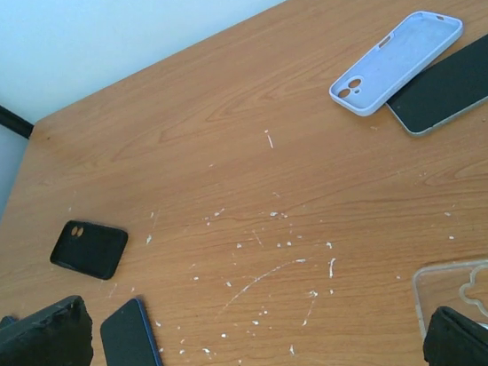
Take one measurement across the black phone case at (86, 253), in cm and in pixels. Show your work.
True size ≈ 7.5 cm
Edges: (81, 272), (96, 224)
Size in pixels = √((96 − 81)² + (272 − 224)²) = 50 px
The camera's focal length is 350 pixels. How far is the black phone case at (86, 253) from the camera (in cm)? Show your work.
Depth = focal length × true size / size in pixels = 350 × 7.5 / 50 = 52.5 cm
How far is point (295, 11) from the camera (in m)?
0.552
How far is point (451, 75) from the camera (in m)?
0.371
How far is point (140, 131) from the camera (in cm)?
61.1
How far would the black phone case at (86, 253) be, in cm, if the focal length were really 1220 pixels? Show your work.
Depth = focal length × true size / size in pixels = 1220 × 7.5 / 50 = 183.0 cm
